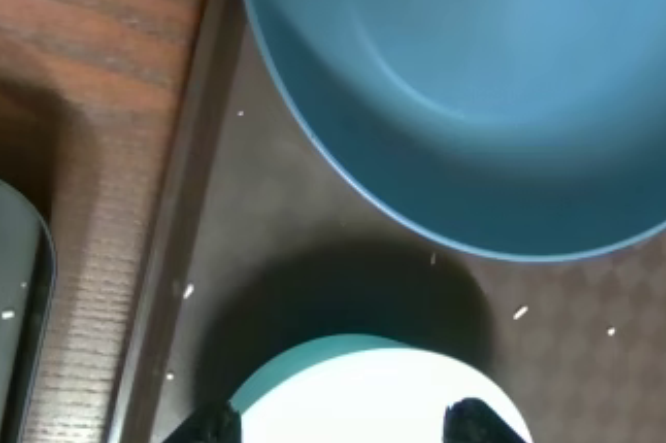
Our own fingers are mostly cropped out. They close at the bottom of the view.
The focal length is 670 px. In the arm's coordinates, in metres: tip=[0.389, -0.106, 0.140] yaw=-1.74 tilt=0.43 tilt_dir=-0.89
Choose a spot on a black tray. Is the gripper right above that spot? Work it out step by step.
Black tray: pixel (664, 415)
Where the gripper would land: (212, 240)
Offset right in the image ≈ 0.197 m
Offset up in the image ≈ -0.089 m
Image right, in the arm's axes = (cos(yaw), sin(yaw)) = (cos(-1.74), sin(-1.74)) = (-0.168, -0.986)
Image up, in the arm's axes = (-sin(yaw), cos(yaw)) = (0.986, -0.168)
Move = offset right × image right + offset up × image up = 0.197 × (-0.168, -0.986) + (-0.089) × (0.986, -0.168) = (-0.121, -0.179) m
New position = tip + move = (0.389, -0.106) + (-0.121, -0.179) = (0.268, -0.285) m
Length of the move = √((-0.121)² + (-0.179)²) = 0.216 m
Lined up (within 0.02 m)? 0.216 ≥ 0.02, so no
